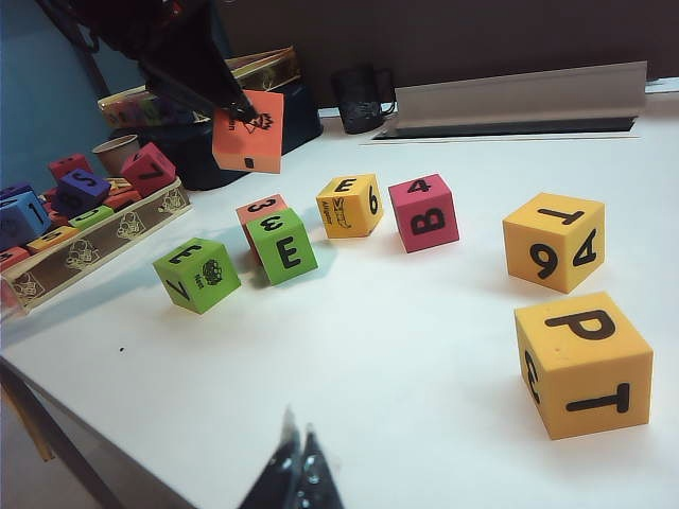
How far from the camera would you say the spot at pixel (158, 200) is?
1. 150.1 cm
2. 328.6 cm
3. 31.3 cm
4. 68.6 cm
4
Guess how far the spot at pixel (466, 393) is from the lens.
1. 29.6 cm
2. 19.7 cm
1
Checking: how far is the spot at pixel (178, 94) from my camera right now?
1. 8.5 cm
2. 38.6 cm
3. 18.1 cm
2
